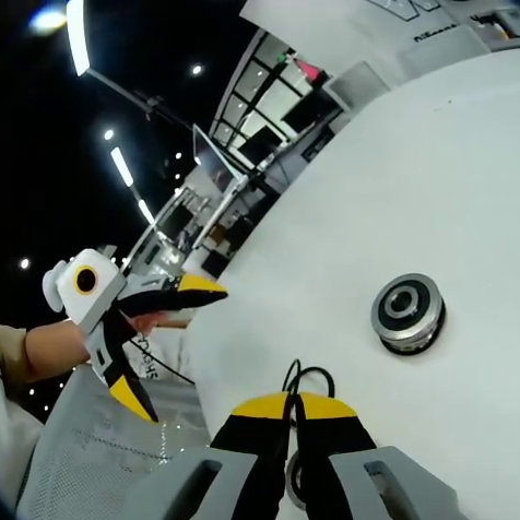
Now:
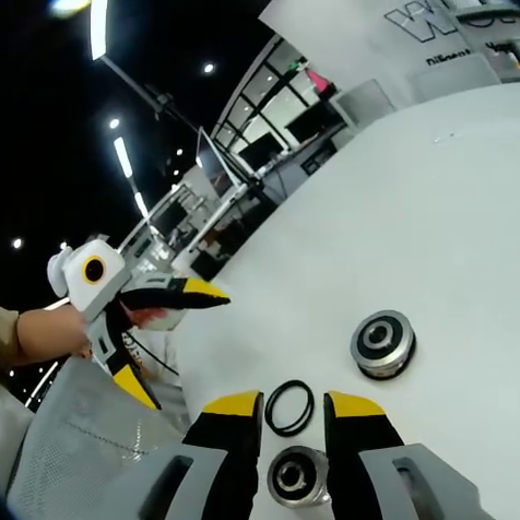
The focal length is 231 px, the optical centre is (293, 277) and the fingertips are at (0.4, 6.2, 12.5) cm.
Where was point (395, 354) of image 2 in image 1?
[423, 323]
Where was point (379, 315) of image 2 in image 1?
[400, 280]
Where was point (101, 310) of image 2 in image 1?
[98, 321]
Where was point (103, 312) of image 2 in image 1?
[100, 323]
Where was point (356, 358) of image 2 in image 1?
[379, 331]
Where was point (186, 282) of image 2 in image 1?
[180, 280]
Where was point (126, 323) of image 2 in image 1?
[128, 332]
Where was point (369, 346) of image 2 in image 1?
[393, 316]
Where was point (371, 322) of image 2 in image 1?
[393, 289]
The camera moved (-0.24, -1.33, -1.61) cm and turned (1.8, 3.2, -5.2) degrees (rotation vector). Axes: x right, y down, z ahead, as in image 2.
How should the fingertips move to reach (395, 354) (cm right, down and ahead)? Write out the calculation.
Match in image 1: (423, 323)
Lens distortion: too large to triangulate
Depth by eye ~ 12.0 cm
Right of the camera ~ 6.0 cm
Down from the camera ~ 4.5 cm
Offset = (right, down, depth) - fingertips = (6.0, 4.5, 12.0) - (0.4, 6.2, 12.5) = (5.6, -1.7, -0.5) cm
Is that point where the fingertips would close? no
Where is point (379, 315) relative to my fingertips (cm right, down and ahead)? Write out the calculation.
Match in image 1: (400, 280)
Lens distortion: small
Without the rotation = (400, 280) rotated by (-1.8, -3.2, 5.2) degrees = (384, 296)
Shift in y = 296 - 315 = -19 px
Pixels from centre = 296 - 277 = 19 px
Depth = (focal length * move down - pixels from centre * move ahead) / shift = (231 * (-1.33) - 19 * (-1.61)) / (-19) = (-307.23 - (-30.59)) / (-19) = -276.64 / (-19) = 14.6 cm
Right of the camera ~ 5.8 cm
Down from the camera ~ 2.5 cm
Offset = (right, down, depth) - fingertips = (5.8, 2.5, 14.6) - (0.4, 6.2, 12.5) = (5.4, -3.7, 2.1) cm
Is that point where the fingertips would close? no
